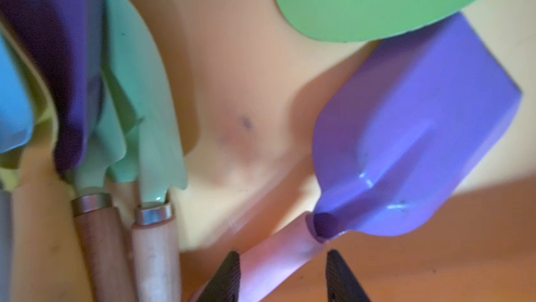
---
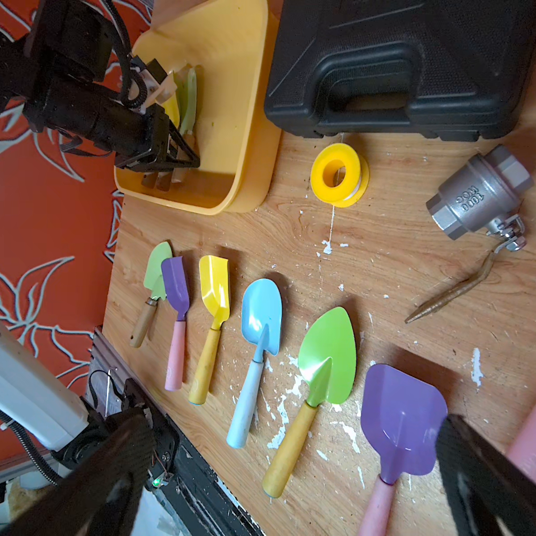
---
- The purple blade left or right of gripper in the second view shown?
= right
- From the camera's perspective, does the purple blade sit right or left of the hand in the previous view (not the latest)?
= right
